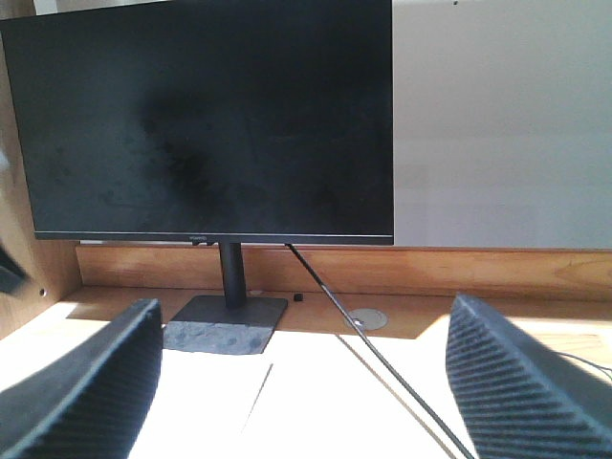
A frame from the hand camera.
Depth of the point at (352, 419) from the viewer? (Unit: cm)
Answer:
That's 53.2 cm.
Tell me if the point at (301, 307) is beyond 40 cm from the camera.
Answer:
Yes
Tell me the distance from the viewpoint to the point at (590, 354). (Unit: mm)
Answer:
Looks like 621 mm.
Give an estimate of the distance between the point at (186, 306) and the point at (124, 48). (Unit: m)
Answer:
It comes to 0.423 m.
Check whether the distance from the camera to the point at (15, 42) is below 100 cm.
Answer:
Yes
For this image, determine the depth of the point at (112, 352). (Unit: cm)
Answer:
Around 9.1 cm.
